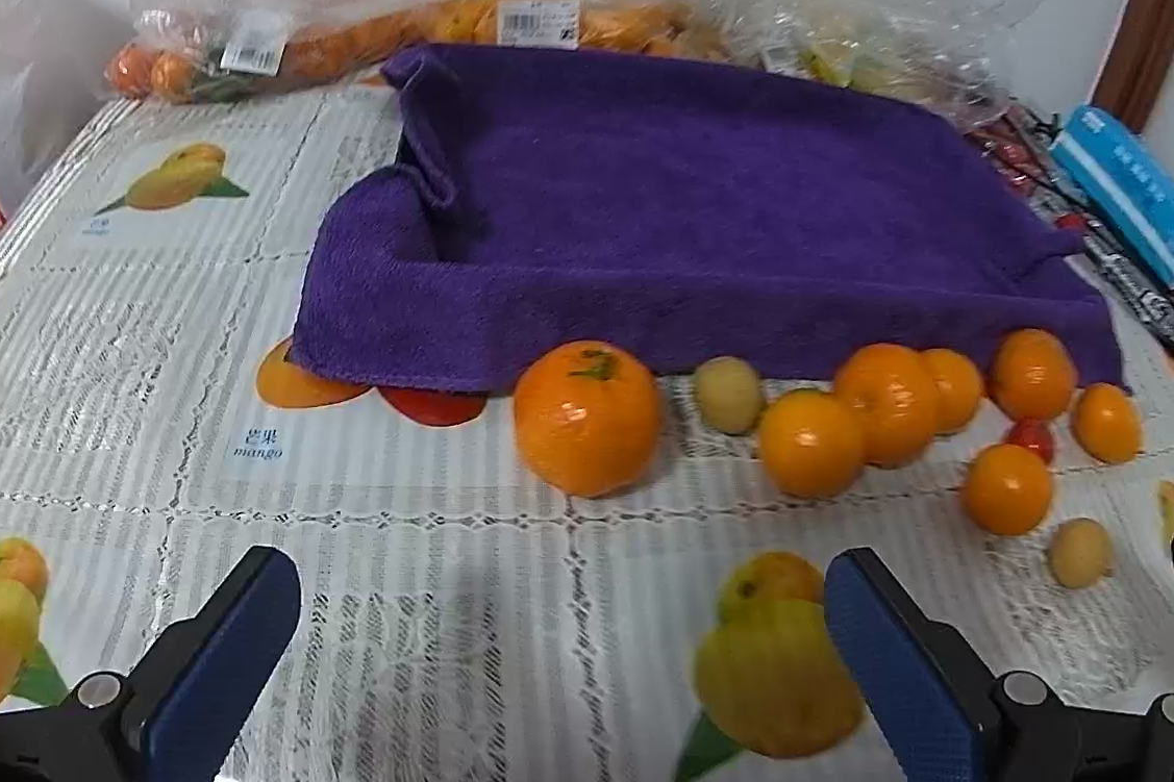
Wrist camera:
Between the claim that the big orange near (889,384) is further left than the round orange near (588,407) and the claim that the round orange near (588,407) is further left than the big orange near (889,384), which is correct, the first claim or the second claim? the second claim
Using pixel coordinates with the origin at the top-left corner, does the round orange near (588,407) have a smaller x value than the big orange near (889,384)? yes
